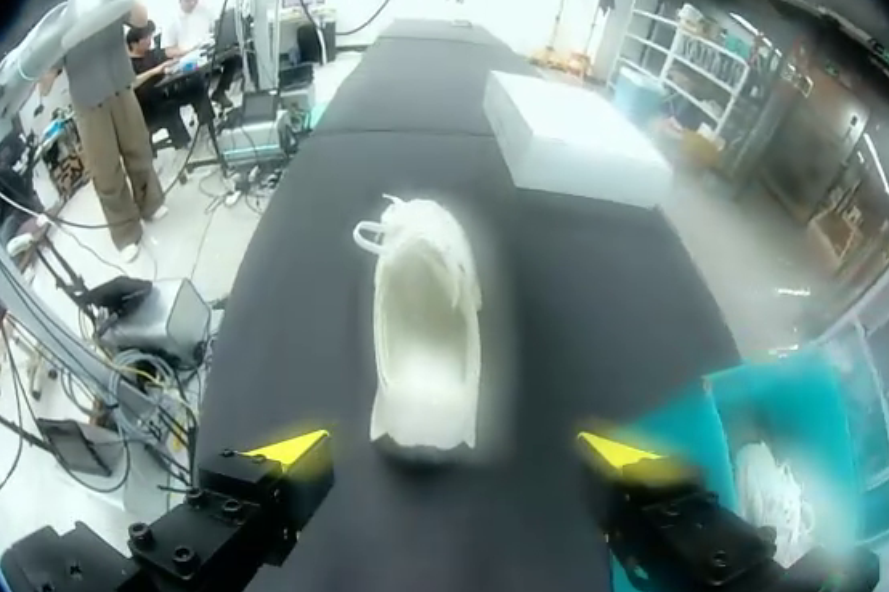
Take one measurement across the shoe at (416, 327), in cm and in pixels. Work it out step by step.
Physical span ≈ 8.0 cm
Edges: (372, 331), (478, 322)
Span in the image = √((478 − 372)² + (331 − 322)²) = 106 px
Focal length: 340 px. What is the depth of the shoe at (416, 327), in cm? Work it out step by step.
Distance from the camera = focal length × physical span ÷ span in the image = 340 × 8.0 ÷ 106 = 25.7 cm
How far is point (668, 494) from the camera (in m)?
0.064
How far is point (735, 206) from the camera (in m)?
2.417
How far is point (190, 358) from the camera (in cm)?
85.7
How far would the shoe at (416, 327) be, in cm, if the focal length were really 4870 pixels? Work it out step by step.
Distance from the camera = focal length × physical span ÷ span in the image = 4870 × 8.0 ÷ 106 = 367.5 cm
